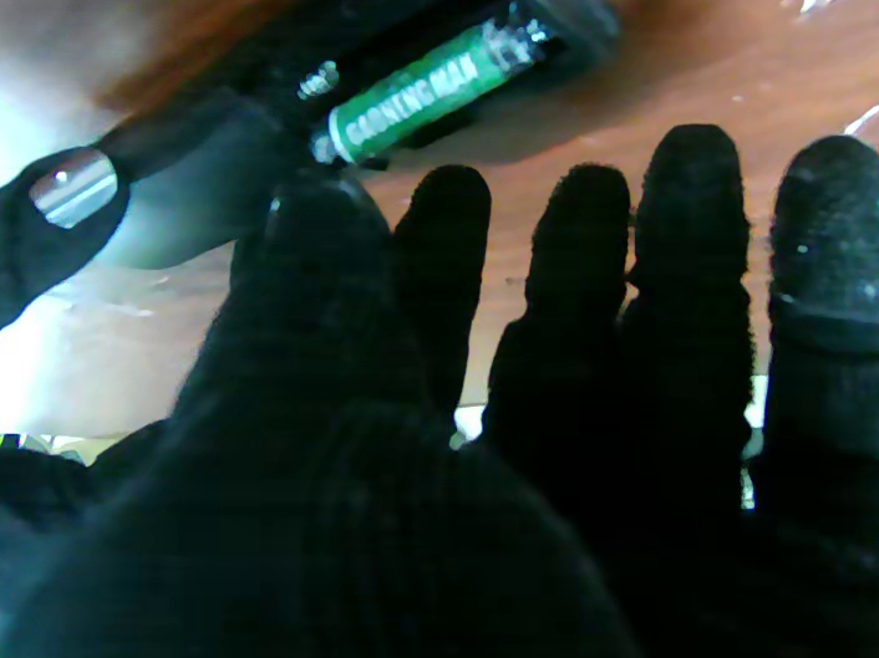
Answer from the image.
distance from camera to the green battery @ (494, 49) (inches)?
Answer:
~4.3 in
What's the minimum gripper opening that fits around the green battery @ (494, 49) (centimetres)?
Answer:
~1.1 cm
